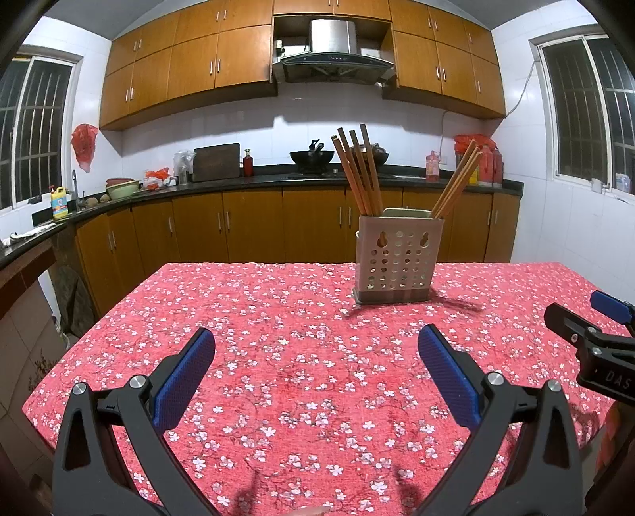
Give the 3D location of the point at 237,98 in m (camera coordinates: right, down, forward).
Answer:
(-0.635, -1.283, 1.593)

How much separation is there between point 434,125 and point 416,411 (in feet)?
7.537

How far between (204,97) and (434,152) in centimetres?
193.3

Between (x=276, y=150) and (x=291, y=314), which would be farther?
(x=276, y=150)

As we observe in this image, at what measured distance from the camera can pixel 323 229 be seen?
150.3cm

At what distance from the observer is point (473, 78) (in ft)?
4.275

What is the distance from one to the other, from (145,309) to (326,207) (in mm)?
1234

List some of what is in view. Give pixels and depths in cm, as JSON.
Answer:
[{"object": "beige perforated utensil holder", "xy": [398, 260], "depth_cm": 35.8}, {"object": "wok", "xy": [312, 158], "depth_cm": 149.9}, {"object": "red floral tablecloth", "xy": [302, 381], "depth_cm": 23.5}]

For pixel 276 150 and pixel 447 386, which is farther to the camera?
pixel 276 150

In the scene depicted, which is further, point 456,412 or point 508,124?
point 508,124

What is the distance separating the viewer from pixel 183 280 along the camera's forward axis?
449mm

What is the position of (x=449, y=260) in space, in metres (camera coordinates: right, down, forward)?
(0.978, 0.022, 1.632)

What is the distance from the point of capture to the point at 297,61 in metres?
1.232

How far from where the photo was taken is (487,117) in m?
1.620

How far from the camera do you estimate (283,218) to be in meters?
1.466

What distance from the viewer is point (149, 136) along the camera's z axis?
1.680 metres

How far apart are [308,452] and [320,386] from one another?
8.0cm

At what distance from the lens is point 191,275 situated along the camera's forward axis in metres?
0.472
